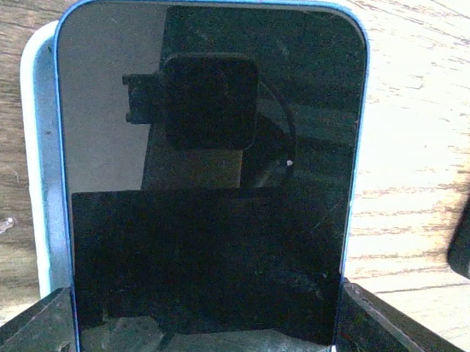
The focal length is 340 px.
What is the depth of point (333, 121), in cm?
7.8
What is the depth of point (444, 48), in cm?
14.4
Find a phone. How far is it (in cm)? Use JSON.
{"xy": [210, 111], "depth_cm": 7.6}
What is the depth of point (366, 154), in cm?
14.1
